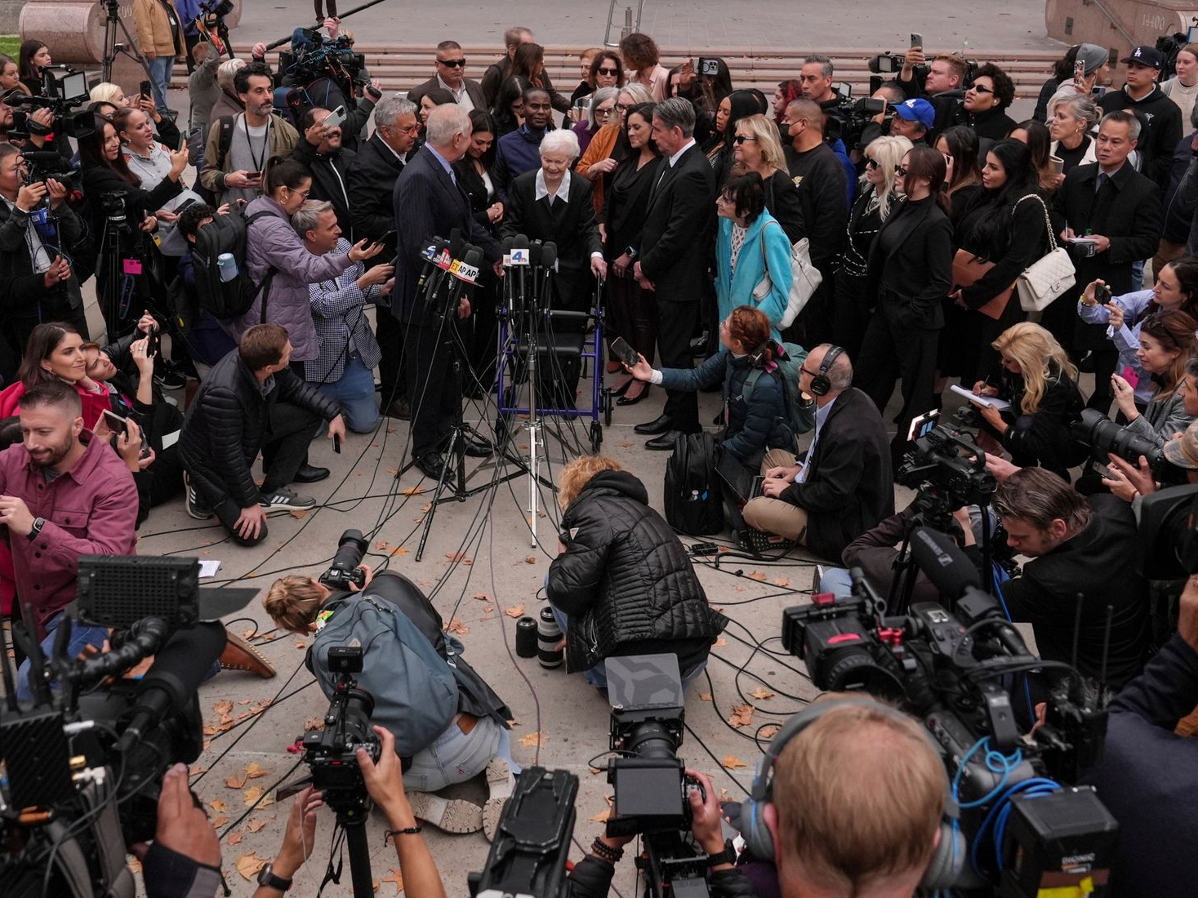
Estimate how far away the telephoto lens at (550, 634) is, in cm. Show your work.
Endpoints: (551, 607), (549, 669)
True size ≈ 28.8 cm
Apparent size = sqrt((551 - 549)^2 + (669 - 607)^2) = 62 px
Focal length ≈ 1220 px
Distance = focal length * true size / apparent size = 1220 * 28.8 / 62 = 566.7 cm
